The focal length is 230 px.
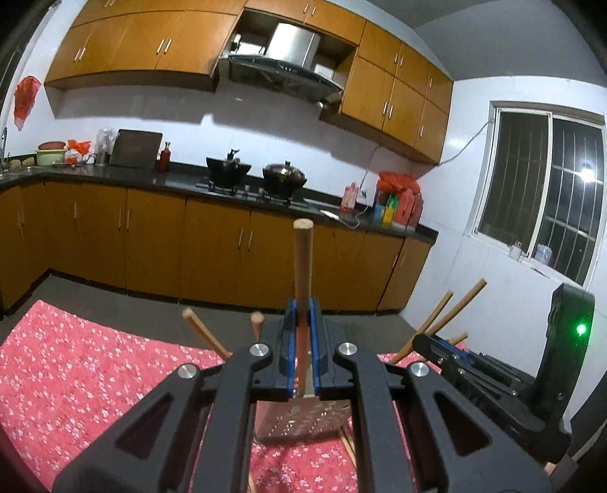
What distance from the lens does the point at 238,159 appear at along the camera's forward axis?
1.31m

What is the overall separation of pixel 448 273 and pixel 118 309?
2423 millimetres

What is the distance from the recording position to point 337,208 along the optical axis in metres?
1.95

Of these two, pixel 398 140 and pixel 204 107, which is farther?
pixel 398 140

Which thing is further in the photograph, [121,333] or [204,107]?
[204,107]

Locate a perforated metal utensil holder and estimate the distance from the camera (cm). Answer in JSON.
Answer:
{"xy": [300, 425], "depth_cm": 23.2}

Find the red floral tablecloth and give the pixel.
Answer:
(95, 364)

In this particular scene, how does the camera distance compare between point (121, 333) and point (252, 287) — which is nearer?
point (121, 333)

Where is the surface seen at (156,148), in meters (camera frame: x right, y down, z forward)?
(-1.108, -0.755, 1.402)

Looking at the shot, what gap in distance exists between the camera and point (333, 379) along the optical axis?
68 mm

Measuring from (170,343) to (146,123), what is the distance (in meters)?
1.60

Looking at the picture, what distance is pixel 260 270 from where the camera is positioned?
56.85 inches

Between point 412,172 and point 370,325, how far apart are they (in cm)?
158.3

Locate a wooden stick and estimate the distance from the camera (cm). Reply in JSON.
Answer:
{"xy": [302, 266], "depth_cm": 9.1}

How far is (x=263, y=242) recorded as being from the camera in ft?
4.54

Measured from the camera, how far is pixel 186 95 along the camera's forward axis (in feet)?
4.46

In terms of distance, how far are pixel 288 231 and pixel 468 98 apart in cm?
209.6

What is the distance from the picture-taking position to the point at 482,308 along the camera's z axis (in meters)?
1.29

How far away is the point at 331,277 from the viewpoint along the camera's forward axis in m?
1.63

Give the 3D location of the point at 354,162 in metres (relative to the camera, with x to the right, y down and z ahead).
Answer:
(0.472, -0.766, 1.980)
